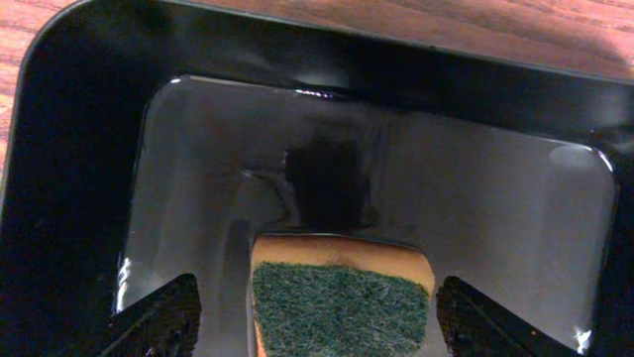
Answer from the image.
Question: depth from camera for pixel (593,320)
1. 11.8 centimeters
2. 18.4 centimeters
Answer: 1

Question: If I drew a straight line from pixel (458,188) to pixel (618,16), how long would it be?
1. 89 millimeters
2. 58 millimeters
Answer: 1

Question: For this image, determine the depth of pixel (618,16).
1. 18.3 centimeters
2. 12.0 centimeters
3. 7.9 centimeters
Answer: 2

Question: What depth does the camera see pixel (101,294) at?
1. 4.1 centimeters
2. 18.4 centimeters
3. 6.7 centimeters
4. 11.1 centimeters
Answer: 4

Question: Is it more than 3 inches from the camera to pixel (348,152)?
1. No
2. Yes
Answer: 2

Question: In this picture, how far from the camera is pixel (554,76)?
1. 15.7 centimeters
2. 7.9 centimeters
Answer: 2

